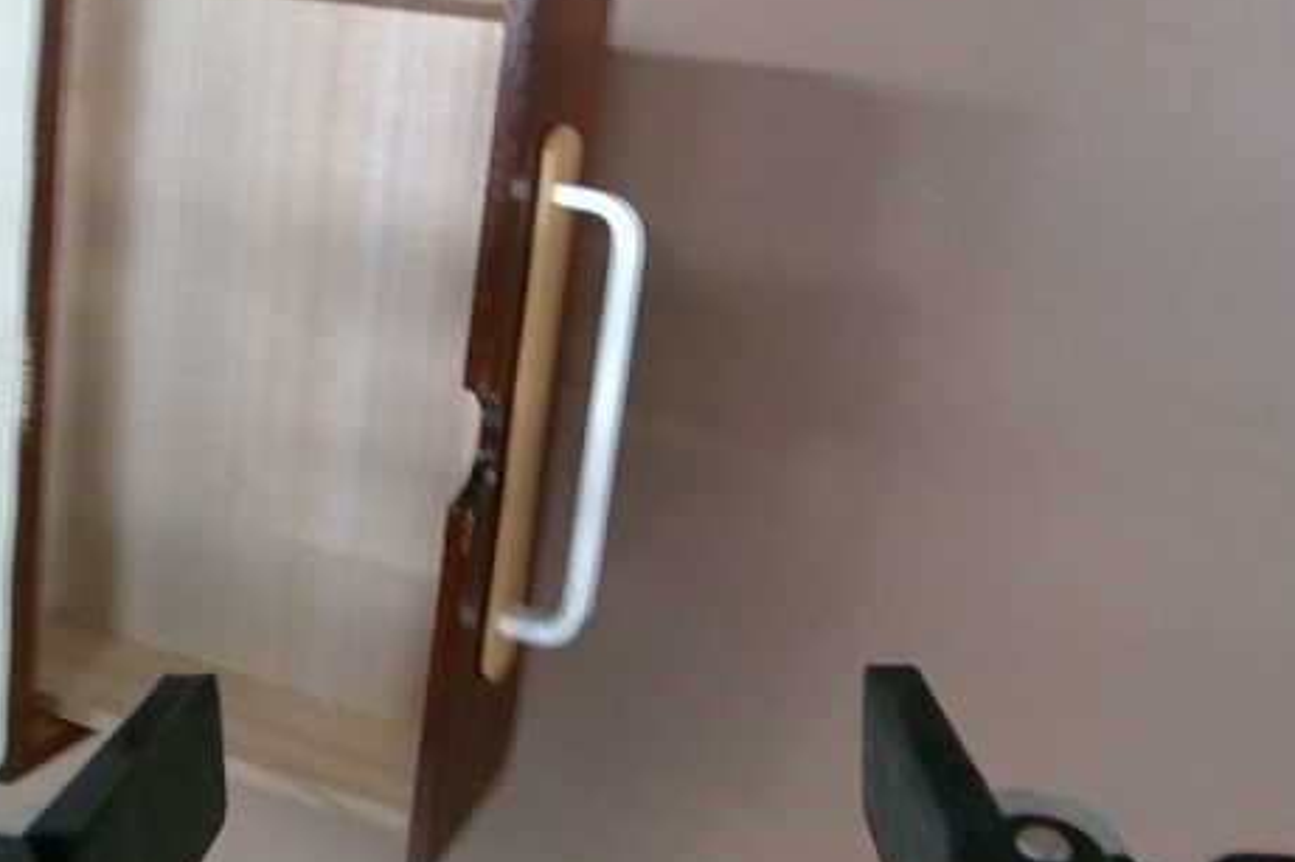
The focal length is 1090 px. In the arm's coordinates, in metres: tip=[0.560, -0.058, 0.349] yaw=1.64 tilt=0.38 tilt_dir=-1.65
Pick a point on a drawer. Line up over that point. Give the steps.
Drawer: at (271, 439)
Going straight down, the gripper lands at: (872, 317)
Error right in the image ≈ -0.222 m
Error up in the image ≈ -0.041 m
Image right, in the arm's axes = (cos(yaw), sin(yaw)) = (cos(1.64), sin(1.64)) = (-0.069, 0.998)
Image up, in the arm's axes = (-sin(yaw), cos(yaw)) = (-0.998, -0.069)
Move = error right × image right + error up × image up = -0.222 × (-0.069, 0.998) + (-0.041) × (-0.998, -0.069) = (0.056, -0.219) m
New position = tip + move = (0.560, -0.058) + (0.056, -0.219) = (0.616, -0.277) m
Distance to move = √(0.056² + (-0.219)²) = 0.226 m
Lined up before moving (within 0.02 m)? 0.226 ≥ 0.02, so no
